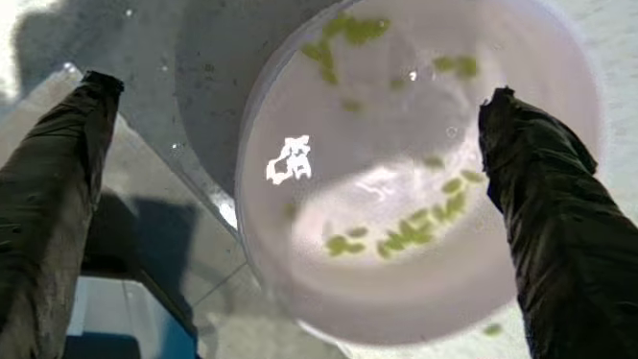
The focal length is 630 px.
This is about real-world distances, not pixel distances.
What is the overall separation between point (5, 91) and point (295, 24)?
100mm

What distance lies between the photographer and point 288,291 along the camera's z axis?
0.708 ft

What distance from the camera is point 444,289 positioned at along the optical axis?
234 millimetres

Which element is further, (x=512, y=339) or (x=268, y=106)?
(x=512, y=339)

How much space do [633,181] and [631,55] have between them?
61mm

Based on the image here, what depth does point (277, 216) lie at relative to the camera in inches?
8.50

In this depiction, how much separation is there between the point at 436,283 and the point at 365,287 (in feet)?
0.08

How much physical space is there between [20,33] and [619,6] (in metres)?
0.23

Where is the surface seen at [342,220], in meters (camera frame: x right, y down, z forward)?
(0.007, 0.014, 0.226)

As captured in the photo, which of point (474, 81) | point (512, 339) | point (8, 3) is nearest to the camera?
point (8, 3)

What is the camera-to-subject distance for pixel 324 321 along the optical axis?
22.0 cm

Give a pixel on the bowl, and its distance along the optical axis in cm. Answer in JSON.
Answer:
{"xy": [384, 188], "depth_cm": 22.8}

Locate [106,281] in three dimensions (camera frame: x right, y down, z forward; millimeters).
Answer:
(-303, 146, 862)

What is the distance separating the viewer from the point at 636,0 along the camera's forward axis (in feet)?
0.90

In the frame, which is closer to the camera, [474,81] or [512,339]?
[474,81]

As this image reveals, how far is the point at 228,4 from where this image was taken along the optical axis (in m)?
0.21

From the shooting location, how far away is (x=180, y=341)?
0.95 metres

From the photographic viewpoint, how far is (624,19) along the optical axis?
277 millimetres
